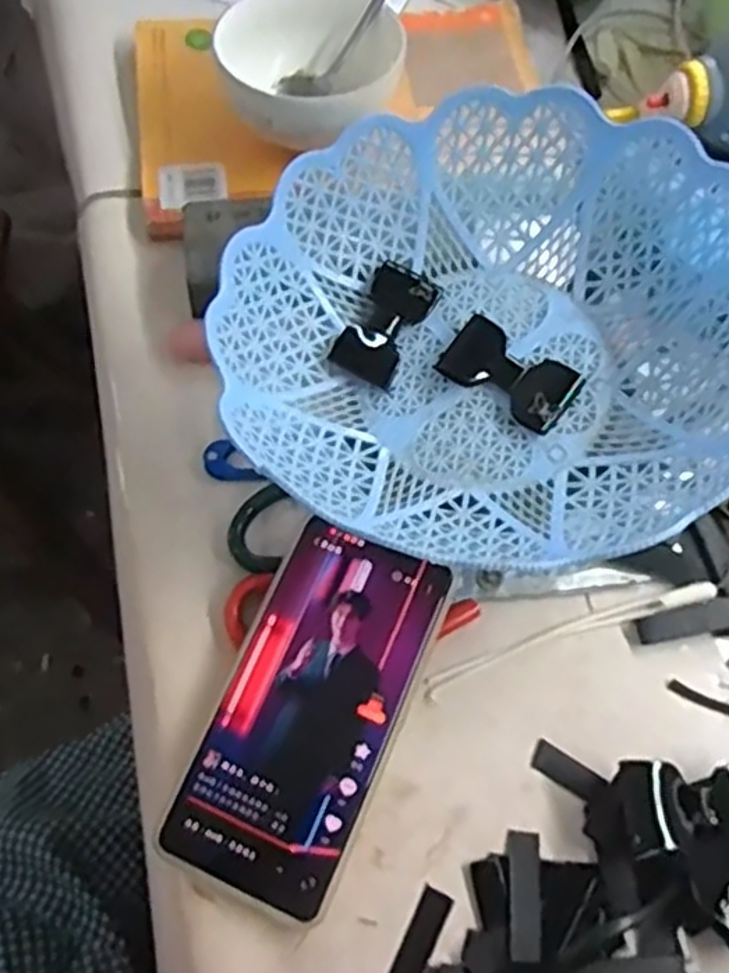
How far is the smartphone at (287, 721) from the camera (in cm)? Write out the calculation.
Edges: (384, 547), (233, 888)
True size parallel to the image plane ≈ 16.2 cm
Apparent size = √((384 - 233)² + (888 - 547)²) = 373 px
Focal length ≈ 840 px
Depth = focal length · true size / apparent size = 840 · 16.2 / 373 = 36.5 cm
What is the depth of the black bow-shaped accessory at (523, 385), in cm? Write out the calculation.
Edges: (453, 338), (566, 410)
True size parallel to the image plane ≈ 6.6 cm
Apparent size = √((566 - 453)² + (410 - 338)²) = 134 px
Depth = focal length · true size / apparent size = 840 · 6.6 / 134 = 41.4 cm
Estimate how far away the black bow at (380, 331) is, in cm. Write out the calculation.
Edges: (413, 271), (353, 376)
True size parallel to the image plane ≈ 6.3 cm
Apparent size = √((413 - 353)² + (376 - 271)²) = 121 px
Depth = focal length · true size / apparent size = 840 · 6.3 / 121 = 43.7 cm
